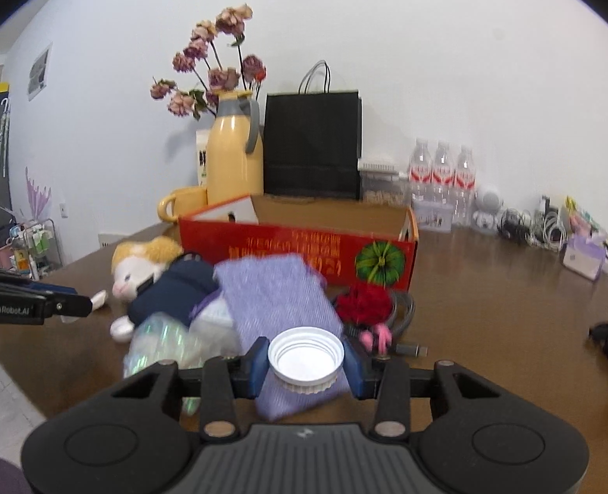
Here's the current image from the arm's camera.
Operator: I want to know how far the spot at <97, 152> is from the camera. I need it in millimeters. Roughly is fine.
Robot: Around 1071 mm
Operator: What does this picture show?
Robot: A gripper is in front of a brown table with a cluster of items on it, including a red box, a purple cloth, a stuffed toy, a black paper bag and a yellow jug of flowers.
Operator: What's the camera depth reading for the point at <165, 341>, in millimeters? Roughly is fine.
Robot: Around 153 mm
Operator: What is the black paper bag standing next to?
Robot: The black paper bag is next to the yellow jug that holds flowers.
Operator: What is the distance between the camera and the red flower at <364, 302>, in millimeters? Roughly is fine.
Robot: Around 260 mm
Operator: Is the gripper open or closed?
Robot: Closed around a white cap
